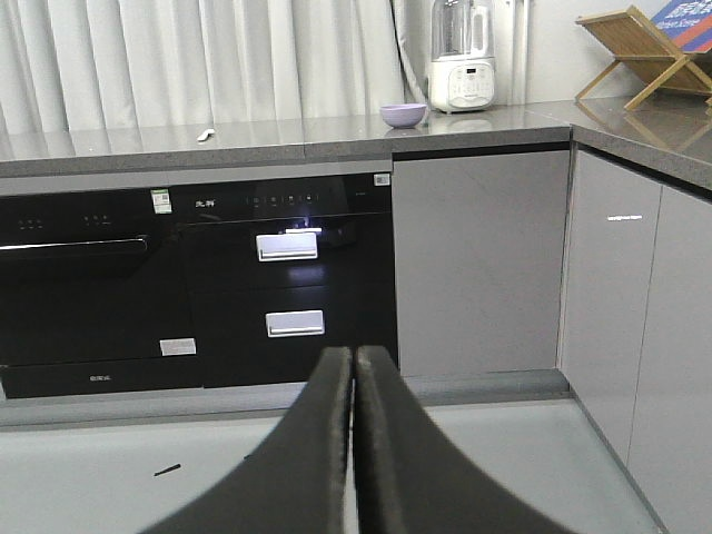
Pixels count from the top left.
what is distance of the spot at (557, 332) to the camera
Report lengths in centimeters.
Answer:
Around 163.0 centimeters
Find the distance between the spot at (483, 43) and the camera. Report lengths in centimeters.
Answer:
Around 179.4 centimeters
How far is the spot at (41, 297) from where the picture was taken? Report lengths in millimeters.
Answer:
Around 1569 millimeters
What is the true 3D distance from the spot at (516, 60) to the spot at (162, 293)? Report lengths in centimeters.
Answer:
Around 140.0 centimeters
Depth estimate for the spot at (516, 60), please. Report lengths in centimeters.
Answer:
Around 194.8 centimeters
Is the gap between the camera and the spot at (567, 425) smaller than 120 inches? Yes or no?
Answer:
Yes
